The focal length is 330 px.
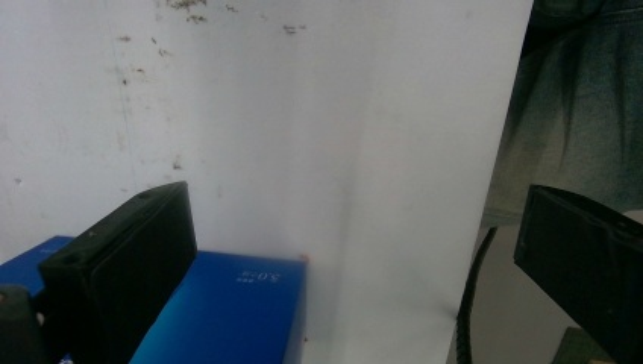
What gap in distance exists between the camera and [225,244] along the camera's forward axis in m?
0.299

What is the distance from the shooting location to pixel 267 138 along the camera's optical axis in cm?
26.3

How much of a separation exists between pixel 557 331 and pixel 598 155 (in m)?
1.020

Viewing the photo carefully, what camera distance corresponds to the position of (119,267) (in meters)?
0.063

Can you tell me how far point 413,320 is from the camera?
0.310m

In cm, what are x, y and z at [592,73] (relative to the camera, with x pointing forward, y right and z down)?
(33.5, 27.7, -11.2)

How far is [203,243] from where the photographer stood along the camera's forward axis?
301 mm

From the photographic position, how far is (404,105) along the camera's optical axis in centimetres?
24.5

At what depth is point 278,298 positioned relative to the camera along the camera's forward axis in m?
0.249

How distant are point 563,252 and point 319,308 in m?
0.266

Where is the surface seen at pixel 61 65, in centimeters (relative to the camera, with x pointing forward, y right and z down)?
(25.7, -20.6, -9.2)

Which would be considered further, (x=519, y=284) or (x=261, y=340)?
(x=519, y=284)

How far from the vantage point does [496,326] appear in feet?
3.571

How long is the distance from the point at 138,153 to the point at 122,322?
247 mm

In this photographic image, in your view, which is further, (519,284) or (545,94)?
(519,284)

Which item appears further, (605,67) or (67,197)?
(605,67)

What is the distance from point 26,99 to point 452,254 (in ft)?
1.245

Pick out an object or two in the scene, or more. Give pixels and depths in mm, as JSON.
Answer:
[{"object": "blue box", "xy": [228, 302], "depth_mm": 241}]
